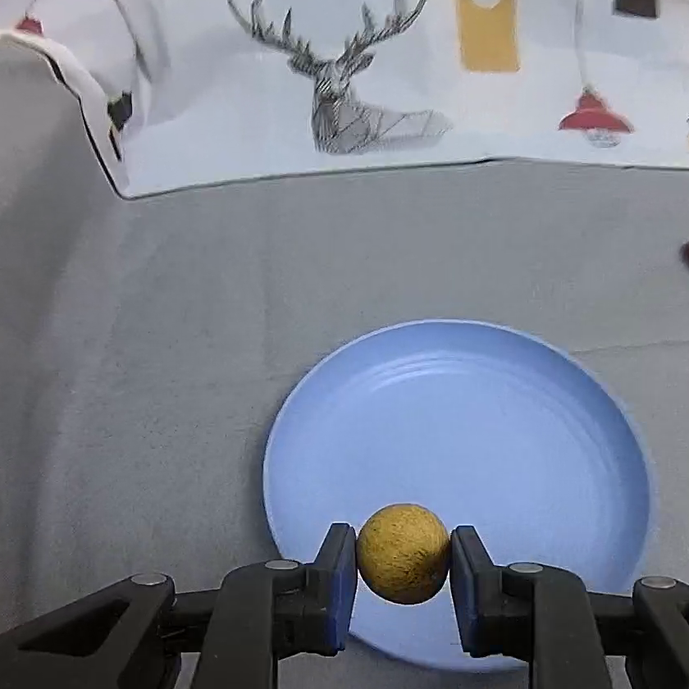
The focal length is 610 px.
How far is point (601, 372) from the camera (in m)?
0.369
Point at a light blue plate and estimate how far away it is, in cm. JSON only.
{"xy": [481, 423], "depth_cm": 33.2}
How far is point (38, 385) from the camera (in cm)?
30.4
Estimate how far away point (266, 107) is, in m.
0.502
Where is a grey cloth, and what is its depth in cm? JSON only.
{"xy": [157, 327], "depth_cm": 37.2}
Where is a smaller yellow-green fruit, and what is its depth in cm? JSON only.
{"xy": [403, 549], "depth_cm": 12.9}
